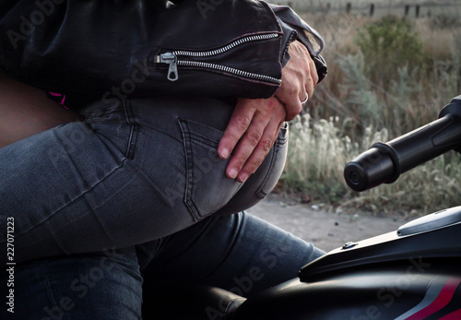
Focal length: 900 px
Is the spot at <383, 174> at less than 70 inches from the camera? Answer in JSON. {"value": true}
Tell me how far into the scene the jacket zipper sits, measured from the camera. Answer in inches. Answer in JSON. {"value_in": 43.4}
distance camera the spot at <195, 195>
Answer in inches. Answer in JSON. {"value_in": 43.4}
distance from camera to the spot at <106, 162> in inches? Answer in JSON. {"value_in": 42.5}
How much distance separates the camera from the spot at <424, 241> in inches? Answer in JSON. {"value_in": 41.2}
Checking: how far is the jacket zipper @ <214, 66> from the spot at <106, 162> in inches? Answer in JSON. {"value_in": 6.9}
